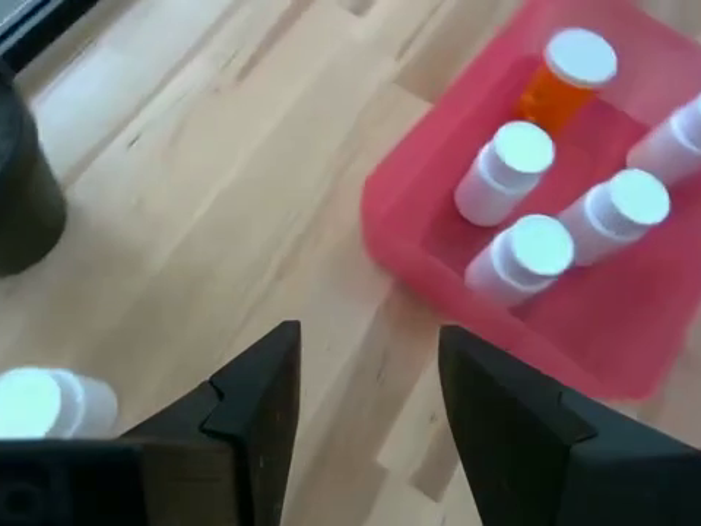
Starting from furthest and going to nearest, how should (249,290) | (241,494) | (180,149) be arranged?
1. (180,149)
2. (249,290)
3. (241,494)

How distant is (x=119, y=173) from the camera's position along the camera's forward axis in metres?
0.33

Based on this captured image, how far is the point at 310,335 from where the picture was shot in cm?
30.1

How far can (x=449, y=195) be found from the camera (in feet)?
1.13

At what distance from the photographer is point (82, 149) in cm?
33.2

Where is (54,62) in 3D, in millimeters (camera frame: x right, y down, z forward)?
(-228, -155, 354)

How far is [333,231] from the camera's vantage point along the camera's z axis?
0.33 metres

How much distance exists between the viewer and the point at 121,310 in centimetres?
30.0

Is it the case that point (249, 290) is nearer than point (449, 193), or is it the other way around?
point (249, 290)

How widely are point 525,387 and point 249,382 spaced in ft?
0.14

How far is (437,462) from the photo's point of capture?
0.923ft

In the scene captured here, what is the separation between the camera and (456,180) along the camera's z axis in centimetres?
35.0

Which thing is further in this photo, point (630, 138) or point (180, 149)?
point (630, 138)

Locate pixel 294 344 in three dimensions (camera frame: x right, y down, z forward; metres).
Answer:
(-0.012, 0.017, 0.096)

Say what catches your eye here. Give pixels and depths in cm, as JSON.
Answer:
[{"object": "table", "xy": [367, 425], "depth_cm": 28.5}]

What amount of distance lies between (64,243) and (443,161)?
0.27 m

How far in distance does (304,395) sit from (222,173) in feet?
0.54

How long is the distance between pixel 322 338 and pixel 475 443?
0.22 m
